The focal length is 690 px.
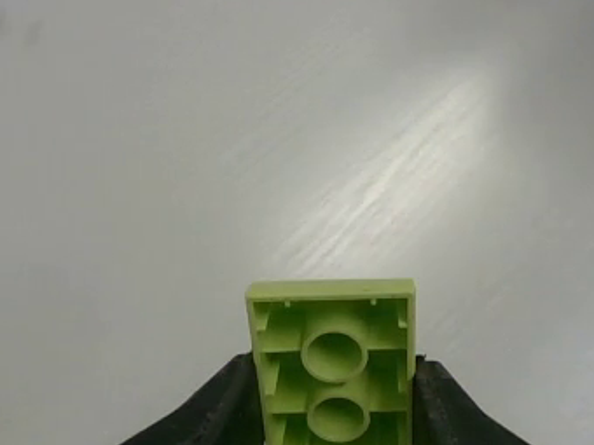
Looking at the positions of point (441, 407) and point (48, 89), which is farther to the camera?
point (48, 89)

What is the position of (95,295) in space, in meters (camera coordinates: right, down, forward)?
(-0.094, 0.035, 0.331)

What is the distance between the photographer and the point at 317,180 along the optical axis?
352mm

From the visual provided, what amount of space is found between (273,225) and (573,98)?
0.18 meters

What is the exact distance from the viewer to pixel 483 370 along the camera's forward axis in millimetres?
336

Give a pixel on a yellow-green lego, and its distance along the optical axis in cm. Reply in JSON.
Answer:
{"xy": [331, 370], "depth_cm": 13.8}

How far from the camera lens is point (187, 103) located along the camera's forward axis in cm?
35.5

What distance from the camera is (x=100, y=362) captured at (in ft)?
1.06

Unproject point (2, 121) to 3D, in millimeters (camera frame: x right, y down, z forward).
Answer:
(-139, -47, 346)

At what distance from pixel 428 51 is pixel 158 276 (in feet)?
0.61

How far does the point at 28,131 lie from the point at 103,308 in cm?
9.2

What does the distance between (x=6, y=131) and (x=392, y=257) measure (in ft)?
0.64

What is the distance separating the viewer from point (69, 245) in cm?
33.5

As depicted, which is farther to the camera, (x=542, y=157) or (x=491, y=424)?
(x=542, y=157)

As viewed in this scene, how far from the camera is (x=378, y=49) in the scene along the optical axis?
1.215 feet

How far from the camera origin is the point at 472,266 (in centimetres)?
34.8

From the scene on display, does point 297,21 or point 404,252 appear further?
point 297,21

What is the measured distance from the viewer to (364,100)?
0.36 meters
